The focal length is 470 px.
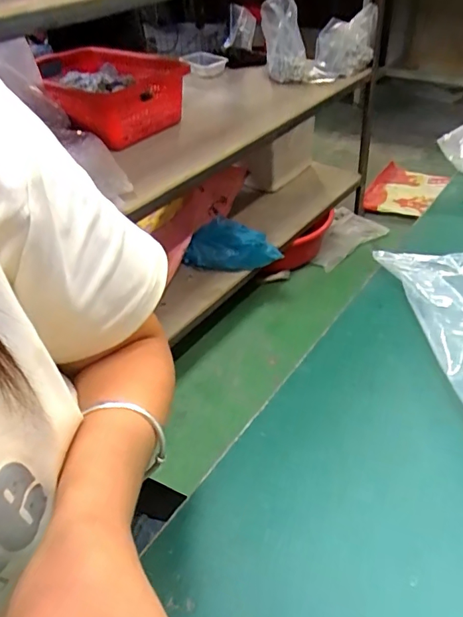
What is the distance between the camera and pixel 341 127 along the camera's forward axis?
2.558 m

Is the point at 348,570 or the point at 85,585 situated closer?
the point at 85,585

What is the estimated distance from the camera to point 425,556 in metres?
0.312

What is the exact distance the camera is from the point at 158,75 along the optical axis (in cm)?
126.8

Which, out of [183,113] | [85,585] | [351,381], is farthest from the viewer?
[183,113]

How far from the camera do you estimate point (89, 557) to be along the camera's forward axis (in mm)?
168

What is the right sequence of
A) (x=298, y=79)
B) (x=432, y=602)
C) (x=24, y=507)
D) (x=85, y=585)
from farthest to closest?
(x=298, y=79)
(x=432, y=602)
(x=24, y=507)
(x=85, y=585)

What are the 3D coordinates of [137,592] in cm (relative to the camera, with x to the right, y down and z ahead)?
(-3.3, 10.0, 16.4)

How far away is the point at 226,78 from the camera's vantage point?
150.4cm

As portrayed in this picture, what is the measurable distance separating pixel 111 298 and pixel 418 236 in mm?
487

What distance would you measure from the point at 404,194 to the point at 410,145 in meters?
0.319

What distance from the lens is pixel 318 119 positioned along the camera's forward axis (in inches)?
99.62

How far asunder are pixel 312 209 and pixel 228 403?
0.784m

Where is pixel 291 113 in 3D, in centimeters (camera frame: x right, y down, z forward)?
(16.3, -53.1, 126.8)

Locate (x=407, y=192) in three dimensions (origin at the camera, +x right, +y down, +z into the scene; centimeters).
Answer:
(75.7, -50.0, 200.5)

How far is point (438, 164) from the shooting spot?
2.049 m

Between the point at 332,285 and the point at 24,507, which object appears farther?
the point at 332,285

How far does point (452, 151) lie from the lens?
0.665 m

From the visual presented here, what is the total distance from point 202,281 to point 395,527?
1116mm

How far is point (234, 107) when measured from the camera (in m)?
1.265

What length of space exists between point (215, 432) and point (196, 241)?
1.809 feet

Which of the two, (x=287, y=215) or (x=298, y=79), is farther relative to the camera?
(x=287, y=215)

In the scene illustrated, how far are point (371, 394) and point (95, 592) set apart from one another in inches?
12.05
